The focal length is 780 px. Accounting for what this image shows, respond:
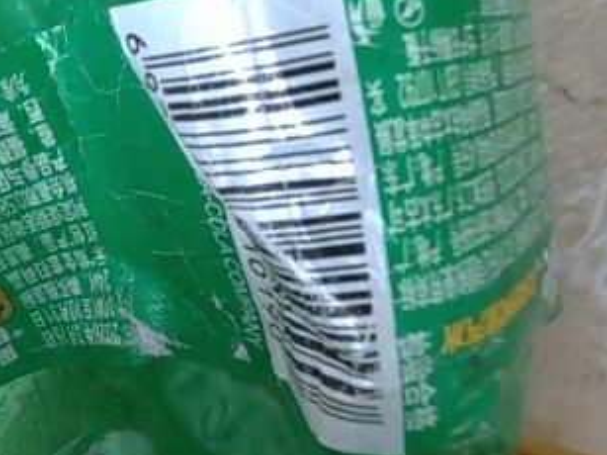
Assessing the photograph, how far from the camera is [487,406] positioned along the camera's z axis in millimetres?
70

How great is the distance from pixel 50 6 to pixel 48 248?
2.2 cm

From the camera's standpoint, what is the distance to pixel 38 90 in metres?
0.07

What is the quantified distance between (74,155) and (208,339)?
2.0 centimetres

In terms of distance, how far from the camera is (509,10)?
66mm

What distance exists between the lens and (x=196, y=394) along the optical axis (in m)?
0.07

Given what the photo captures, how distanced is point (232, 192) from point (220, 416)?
22 millimetres

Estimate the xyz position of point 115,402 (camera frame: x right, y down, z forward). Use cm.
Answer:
(-1.8, 1.7, 7.4)

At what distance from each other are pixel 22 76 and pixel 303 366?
0.113 ft

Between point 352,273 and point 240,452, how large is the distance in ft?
0.07

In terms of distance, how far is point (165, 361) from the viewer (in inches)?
2.81

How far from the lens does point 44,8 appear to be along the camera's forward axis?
0.206 ft

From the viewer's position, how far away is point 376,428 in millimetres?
67

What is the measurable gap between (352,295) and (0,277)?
0.03m

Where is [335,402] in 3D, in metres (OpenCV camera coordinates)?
(0.002, 0.014, 0.066)

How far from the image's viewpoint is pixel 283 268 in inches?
2.47

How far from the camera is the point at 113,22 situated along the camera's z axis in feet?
0.20

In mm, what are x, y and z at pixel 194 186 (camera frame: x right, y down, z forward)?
(-9, -3, 64)
